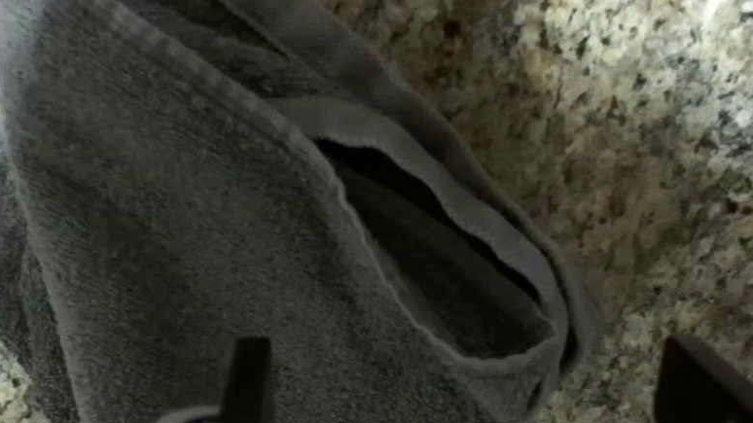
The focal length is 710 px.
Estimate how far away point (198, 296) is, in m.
0.26
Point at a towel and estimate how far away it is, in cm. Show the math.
Pixel: (167, 266)
Edges: (46, 396), (378, 58)
Apparent size = √((378 - 46)² + (396 - 58)²) = 474 px
Physical size ≈ 17.9 cm
Depth = focal length × physical size / apparent size = 710 × 17.9 / 474 = 26.8 cm
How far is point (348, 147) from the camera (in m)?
0.24
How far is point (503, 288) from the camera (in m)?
0.24
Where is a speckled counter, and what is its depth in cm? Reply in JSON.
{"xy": [683, 159], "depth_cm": 28.2}
